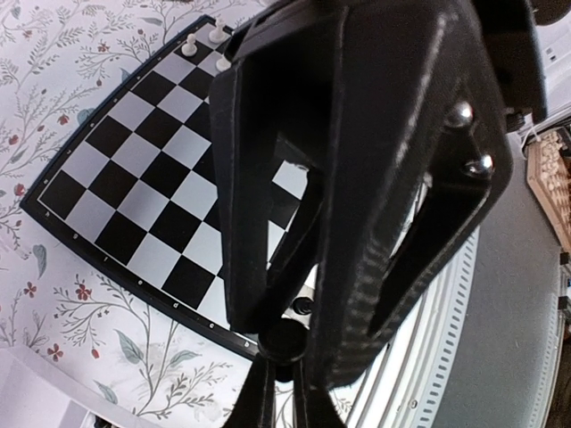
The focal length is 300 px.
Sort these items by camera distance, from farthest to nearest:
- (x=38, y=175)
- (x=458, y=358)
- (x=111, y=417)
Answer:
(x=458, y=358) > (x=38, y=175) > (x=111, y=417)

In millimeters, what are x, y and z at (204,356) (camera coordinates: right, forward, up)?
(-64, 223, -119)

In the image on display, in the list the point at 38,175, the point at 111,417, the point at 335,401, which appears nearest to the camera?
the point at 111,417

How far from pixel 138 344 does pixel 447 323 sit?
337 mm

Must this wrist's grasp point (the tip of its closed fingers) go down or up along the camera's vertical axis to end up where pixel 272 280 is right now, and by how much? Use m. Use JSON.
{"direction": "up", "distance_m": 0.030}

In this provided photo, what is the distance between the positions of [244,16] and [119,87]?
0.20m

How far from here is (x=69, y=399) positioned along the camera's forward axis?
0.17 m

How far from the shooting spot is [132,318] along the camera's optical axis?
211 millimetres

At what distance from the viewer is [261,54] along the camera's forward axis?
0.08 meters

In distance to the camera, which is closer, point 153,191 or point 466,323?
point 153,191

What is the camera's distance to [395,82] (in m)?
0.04

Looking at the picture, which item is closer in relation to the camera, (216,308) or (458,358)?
(216,308)

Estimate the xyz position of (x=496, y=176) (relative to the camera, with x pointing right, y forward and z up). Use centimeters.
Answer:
(5.6, 6.6, 0.9)

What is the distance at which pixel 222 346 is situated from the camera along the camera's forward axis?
216 mm

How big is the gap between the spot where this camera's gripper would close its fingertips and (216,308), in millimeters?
140

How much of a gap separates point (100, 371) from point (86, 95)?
0.819ft

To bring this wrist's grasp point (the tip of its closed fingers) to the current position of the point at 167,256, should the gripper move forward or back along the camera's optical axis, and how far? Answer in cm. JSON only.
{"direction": "forward", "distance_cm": 12.5}

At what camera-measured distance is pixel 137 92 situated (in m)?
0.24

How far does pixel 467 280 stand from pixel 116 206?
414 mm

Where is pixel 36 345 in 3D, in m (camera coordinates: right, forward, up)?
(-0.199, 0.172, -0.109)

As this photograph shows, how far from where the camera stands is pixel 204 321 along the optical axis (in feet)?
0.71

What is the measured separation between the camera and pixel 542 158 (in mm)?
505

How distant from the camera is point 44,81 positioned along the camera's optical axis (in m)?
0.23

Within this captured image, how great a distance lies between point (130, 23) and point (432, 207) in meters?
0.37

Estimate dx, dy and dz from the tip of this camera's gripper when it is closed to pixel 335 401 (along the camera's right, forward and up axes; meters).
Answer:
(0.050, 0.154, -0.131)

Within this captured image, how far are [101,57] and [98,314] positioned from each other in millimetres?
254

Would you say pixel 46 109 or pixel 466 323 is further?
pixel 466 323
